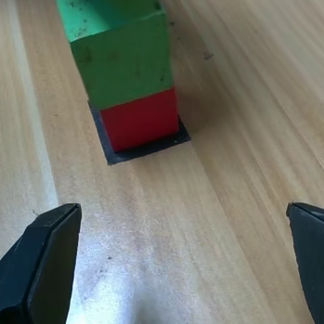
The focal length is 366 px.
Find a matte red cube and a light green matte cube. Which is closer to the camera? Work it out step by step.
Matte red cube: at (139, 119), depth ≈ 18.3 cm
Light green matte cube: at (124, 58), depth ≈ 14.8 cm
Comparison: 14.8 < 18.3
Answer: light green matte cube
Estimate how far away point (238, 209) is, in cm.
17.8
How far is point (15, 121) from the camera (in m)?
0.225
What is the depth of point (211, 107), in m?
0.210
